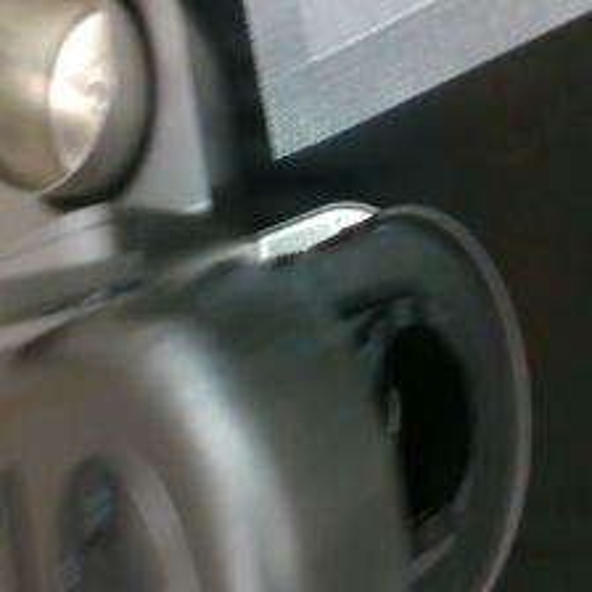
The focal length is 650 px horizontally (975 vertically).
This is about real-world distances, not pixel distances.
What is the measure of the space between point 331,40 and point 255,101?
67 mm

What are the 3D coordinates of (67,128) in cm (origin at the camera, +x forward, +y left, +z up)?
(43.2, 15.7, 7.4)

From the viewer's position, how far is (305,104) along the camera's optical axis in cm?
50.7

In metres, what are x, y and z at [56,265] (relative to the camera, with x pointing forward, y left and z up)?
(0.252, 0.096, 0.008)

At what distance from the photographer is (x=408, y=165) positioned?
49.7cm

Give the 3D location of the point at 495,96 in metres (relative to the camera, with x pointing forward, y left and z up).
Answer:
(0.487, -0.142, 0.100)

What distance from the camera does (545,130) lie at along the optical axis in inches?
19.00

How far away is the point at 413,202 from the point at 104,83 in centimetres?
23.0

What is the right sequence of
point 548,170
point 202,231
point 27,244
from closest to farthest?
point 27,244, point 202,231, point 548,170

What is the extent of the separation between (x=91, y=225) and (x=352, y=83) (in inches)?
11.51

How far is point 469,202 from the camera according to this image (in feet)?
1.612

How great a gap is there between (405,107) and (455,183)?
0.055 m

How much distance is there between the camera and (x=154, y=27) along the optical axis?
0.385 m

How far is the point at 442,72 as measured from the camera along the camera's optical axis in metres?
0.493

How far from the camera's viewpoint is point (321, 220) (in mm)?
486

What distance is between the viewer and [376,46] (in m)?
0.500

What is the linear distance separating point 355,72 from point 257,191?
97mm

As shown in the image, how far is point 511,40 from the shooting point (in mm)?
486

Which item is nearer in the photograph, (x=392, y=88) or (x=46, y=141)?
(x=46, y=141)

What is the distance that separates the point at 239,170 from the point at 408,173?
0.129 m

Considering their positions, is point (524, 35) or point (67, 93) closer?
point (67, 93)

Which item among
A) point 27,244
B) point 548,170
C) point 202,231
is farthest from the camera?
point 548,170

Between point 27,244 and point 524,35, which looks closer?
point 27,244
